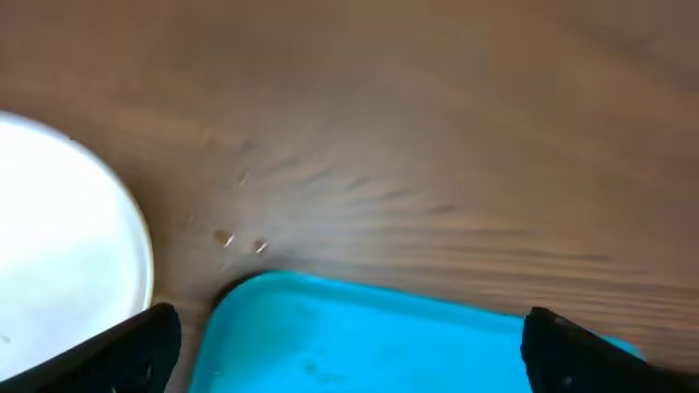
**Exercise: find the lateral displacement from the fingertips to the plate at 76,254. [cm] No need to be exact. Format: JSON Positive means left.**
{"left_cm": 17}

